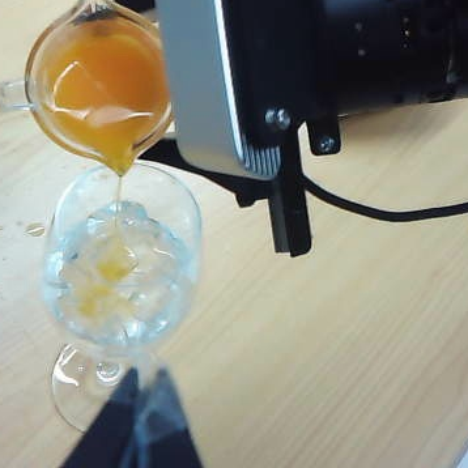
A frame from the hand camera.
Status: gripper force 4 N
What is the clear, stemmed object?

A glass goblet

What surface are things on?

A light wooden tabletop

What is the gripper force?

The gripper force is 4 N.

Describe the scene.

An orange liquid is being poured from a small clear pitcher into a stemmed glass that looks filled with ice. The glass is on a light wood surface, with dark gripper tips at the bottom of the view. A black and silver device with a black cable fills the upper right.

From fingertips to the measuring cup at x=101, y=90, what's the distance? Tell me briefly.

The gap from the gripper tips to the measuring cup at x=101, y=90 is around 160mm.

